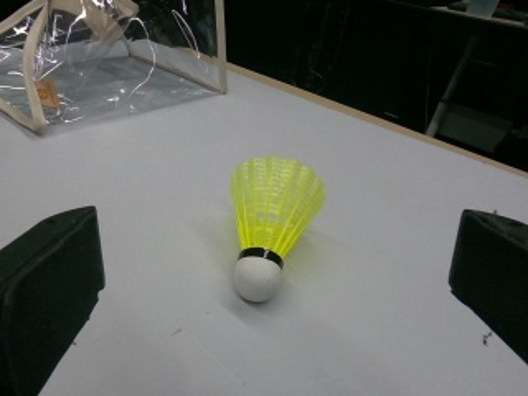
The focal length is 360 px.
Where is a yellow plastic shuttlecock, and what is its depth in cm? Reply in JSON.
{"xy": [278, 195], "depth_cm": 21.4}
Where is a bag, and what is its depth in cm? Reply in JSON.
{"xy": [86, 56], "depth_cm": 42.6}
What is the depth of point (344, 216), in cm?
28.5
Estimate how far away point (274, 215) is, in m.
0.210
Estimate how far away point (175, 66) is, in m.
0.508
